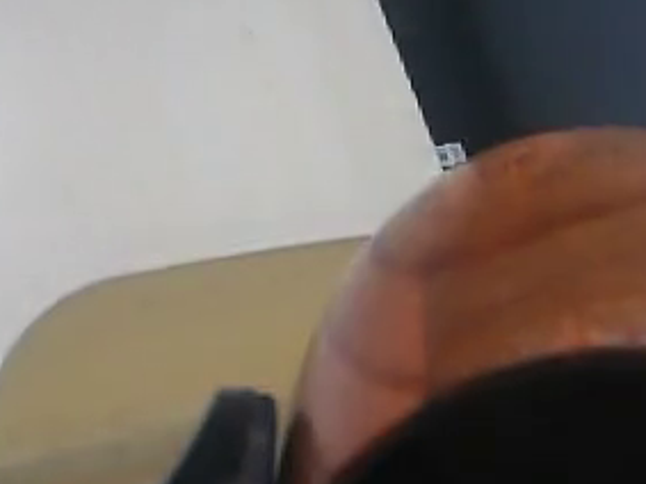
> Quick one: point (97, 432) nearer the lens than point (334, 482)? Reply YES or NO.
NO.
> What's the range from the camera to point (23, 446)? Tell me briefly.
Around 398 millimeters.
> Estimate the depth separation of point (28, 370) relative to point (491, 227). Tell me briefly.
Point (28, 370) is farther by 213 millimeters.
